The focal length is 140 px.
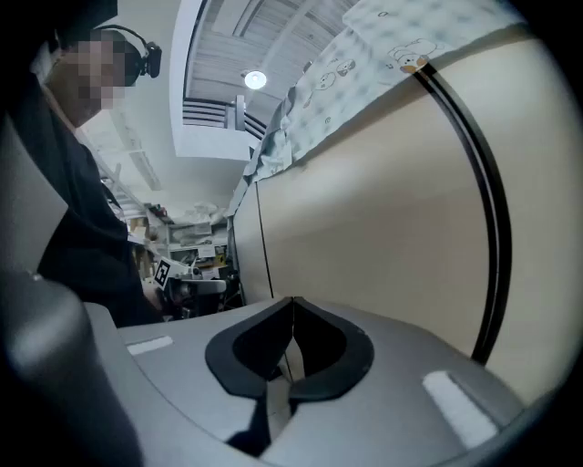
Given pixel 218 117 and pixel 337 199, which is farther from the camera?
pixel 218 117

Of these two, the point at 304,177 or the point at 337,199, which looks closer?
the point at 337,199

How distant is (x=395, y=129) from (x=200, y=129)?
2.471 m

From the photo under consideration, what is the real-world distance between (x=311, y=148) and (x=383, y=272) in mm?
386

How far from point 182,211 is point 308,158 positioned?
259.3cm

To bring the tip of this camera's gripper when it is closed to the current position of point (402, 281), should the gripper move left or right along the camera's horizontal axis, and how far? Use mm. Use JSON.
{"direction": "right", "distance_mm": 219}

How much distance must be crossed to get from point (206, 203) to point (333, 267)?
2.469m

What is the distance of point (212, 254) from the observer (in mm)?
2212

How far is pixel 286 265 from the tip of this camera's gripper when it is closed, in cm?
50.3

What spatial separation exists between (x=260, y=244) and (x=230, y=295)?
999 millimetres

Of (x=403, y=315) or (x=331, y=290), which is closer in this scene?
(x=403, y=315)

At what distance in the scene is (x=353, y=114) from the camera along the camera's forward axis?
0.790 ft

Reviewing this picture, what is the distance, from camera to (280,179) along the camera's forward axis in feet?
1.897

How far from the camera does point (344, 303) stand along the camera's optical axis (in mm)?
341

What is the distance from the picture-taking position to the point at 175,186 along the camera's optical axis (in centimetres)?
181.2

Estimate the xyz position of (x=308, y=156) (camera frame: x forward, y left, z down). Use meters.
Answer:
(0.414, -0.052, -0.243)

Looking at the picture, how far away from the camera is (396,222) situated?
0.222 m

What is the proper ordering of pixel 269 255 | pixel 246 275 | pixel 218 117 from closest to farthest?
pixel 269 255, pixel 246 275, pixel 218 117

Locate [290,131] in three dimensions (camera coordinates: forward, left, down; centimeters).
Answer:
(46.8, 0.9, -38.6)

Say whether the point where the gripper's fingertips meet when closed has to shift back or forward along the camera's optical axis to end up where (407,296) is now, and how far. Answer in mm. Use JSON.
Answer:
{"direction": "forward", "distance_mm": 98}

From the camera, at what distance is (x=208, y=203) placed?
2.174m

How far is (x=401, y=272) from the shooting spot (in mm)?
218

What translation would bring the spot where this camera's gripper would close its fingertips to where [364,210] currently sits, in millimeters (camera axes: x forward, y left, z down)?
(171, -165, -98)

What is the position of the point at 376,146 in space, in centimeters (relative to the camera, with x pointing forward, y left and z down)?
(23.1, -17.4, -17.4)

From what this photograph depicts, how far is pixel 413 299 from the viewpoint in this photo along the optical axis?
195 millimetres

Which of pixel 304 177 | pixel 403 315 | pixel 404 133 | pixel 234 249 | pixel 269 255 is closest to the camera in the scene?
pixel 404 133

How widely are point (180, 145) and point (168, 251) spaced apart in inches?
68.13
